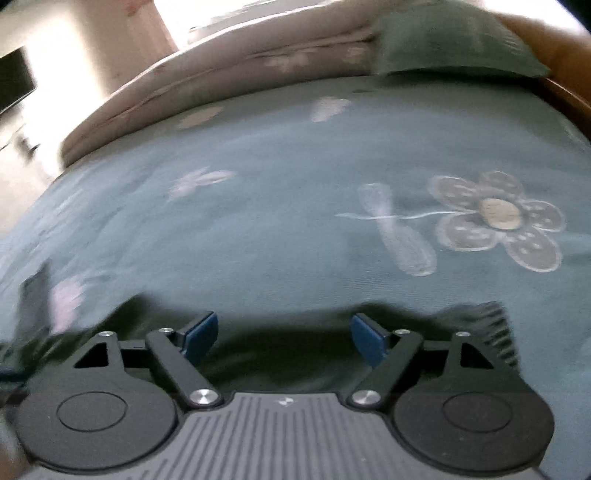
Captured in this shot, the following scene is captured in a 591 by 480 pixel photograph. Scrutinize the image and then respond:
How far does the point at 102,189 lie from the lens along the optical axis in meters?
0.540

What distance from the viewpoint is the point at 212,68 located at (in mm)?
679

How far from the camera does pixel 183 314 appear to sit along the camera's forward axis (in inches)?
8.59

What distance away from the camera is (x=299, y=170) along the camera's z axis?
1.097 ft

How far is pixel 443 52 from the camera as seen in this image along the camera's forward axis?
1.294ft

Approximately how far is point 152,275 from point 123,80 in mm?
2634

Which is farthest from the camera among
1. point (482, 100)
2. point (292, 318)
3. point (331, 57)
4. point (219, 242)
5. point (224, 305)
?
point (331, 57)

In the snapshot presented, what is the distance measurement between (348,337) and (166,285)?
19.2 cm

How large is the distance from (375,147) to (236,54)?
0.604 m

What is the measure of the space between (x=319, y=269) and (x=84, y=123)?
1.373 meters

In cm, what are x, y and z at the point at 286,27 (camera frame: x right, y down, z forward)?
(-0.4, -61.6, 55.7)

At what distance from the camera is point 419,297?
0.185 metres

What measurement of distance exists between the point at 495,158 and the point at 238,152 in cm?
38.0

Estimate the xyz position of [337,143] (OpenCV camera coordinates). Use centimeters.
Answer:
(6.8, -15.4, 35.6)

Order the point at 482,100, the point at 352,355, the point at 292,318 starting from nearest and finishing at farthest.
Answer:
the point at 352,355, the point at 292,318, the point at 482,100

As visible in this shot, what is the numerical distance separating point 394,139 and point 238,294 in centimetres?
28.5

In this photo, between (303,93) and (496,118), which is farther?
(303,93)

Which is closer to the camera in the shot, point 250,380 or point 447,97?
point 250,380

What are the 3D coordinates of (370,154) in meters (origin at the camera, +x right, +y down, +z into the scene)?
(0.104, -0.126, 0.319)

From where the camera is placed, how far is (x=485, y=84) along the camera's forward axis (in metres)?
0.408

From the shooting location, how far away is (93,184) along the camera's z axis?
59.8cm

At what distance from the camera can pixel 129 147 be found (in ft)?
2.339

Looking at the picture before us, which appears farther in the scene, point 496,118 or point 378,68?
point 378,68
